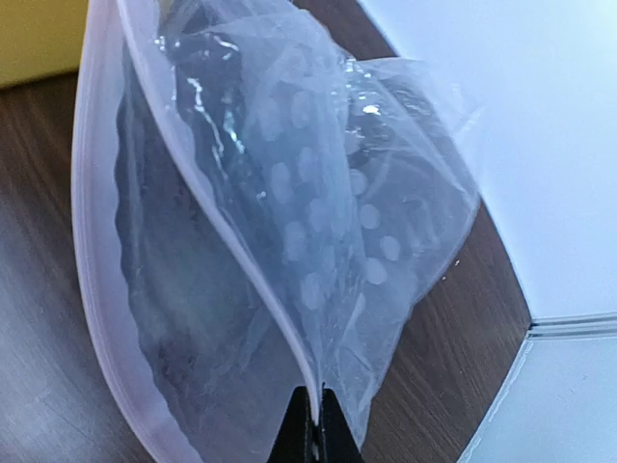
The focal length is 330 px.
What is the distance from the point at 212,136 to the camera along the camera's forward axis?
0.257 metres

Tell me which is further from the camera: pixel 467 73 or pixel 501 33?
pixel 467 73

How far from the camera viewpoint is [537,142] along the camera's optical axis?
0.370 m

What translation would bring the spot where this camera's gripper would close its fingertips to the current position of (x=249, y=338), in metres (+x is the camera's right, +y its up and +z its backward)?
(-0.051, -0.029, -0.147)

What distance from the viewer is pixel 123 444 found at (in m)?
0.171

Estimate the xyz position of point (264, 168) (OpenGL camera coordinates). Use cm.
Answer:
(-4.2, 5.2, -27.5)

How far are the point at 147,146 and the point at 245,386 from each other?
0.662ft

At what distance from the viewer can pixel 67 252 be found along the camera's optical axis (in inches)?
7.19

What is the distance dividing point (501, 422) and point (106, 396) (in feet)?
1.702

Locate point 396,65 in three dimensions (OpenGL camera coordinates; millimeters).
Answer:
(117, 229, -408)

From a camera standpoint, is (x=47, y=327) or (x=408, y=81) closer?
(x=47, y=327)

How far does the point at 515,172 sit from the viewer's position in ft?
1.366

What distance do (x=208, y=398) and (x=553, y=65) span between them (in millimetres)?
516

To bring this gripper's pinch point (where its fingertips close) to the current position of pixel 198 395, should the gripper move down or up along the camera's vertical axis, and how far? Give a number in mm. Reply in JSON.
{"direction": "down", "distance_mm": 69}

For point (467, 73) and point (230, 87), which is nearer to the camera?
point (230, 87)

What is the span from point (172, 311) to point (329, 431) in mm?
182

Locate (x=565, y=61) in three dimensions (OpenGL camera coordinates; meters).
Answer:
(0.316, 0.210, -0.286)

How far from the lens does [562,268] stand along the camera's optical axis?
421 millimetres

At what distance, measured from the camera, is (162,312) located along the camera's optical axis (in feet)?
0.698

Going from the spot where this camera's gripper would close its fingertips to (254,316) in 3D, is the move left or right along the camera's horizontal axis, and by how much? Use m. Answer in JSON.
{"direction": "left", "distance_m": 0.047}

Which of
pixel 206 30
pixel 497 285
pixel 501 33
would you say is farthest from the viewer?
pixel 497 285

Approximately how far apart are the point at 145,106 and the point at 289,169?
0.137 metres

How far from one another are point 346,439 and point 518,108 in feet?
1.507

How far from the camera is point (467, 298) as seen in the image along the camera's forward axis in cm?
37.9

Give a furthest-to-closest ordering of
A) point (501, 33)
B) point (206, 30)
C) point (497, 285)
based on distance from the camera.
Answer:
point (497, 285)
point (501, 33)
point (206, 30)

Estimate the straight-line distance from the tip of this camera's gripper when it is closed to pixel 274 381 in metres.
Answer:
0.165

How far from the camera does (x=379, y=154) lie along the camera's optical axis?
1.145ft
